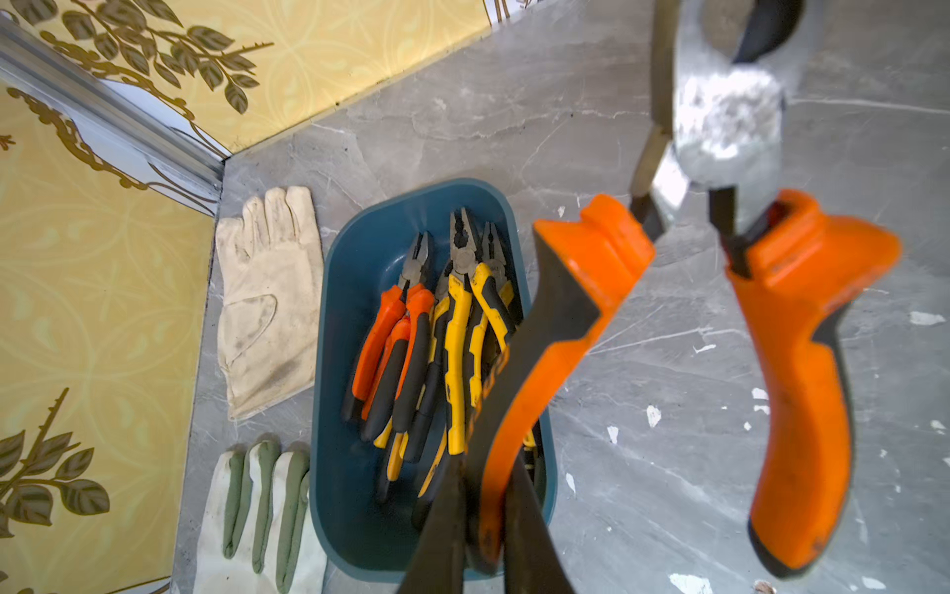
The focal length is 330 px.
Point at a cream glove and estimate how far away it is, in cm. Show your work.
Pixel: (268, 244)
Endpoints: (268, 190), (272, 405)
Apparent span = sqrt((272 - 268)^2 + (405 - 190)^2) = 215 px
Real span: about 24.6 cm
Distance = focal length * real span / apparent span = 330 * 24.6 / 215 = 37.8 cm
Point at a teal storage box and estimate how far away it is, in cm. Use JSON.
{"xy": [367, 535], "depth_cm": 22.7}
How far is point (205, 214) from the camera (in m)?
0.480
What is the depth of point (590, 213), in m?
0.067
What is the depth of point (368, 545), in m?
0.218
